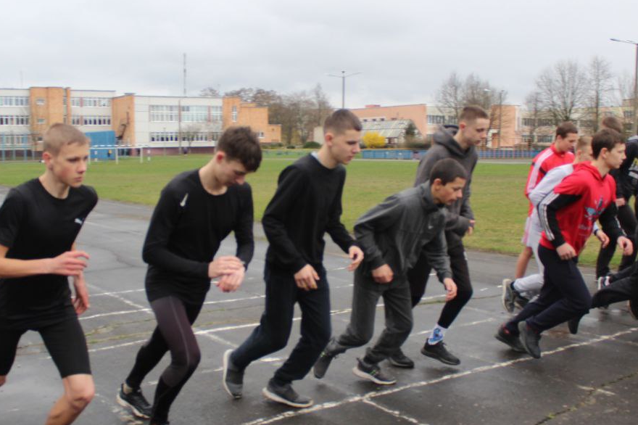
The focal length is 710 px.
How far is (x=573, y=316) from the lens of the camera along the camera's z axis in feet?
19.6

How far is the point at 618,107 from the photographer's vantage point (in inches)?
2610

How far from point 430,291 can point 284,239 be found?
188 inches

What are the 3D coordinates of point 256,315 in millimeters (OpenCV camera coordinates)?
(-674, 1109, 7628)

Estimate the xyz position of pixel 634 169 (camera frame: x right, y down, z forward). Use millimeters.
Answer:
(3784, -518, 8627)

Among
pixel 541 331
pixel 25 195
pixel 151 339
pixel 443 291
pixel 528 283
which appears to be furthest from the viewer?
pixel 443 291

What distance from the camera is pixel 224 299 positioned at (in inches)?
335

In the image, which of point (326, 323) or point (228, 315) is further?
point (228, 315)

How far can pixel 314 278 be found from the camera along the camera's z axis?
4.47m

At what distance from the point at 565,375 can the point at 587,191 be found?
151 cm

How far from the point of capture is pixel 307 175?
4515 millimetres

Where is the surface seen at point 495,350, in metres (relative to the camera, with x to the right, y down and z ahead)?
(1.57, 1.23, 6.34)

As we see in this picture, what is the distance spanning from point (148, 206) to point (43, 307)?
19.3 metres

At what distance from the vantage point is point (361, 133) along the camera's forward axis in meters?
4.48

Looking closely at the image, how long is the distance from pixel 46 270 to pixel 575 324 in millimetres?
4979

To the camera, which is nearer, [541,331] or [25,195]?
[25,195]

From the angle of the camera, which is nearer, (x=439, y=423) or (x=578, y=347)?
(x=439, y=423)

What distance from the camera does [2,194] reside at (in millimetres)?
29899

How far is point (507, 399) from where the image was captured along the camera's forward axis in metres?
5.04

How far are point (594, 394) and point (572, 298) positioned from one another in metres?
0.96

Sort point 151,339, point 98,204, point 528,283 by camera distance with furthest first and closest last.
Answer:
point 98,204, point 528,283, point 151,339

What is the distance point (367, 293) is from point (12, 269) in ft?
8.12

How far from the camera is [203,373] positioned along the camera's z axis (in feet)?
18.5
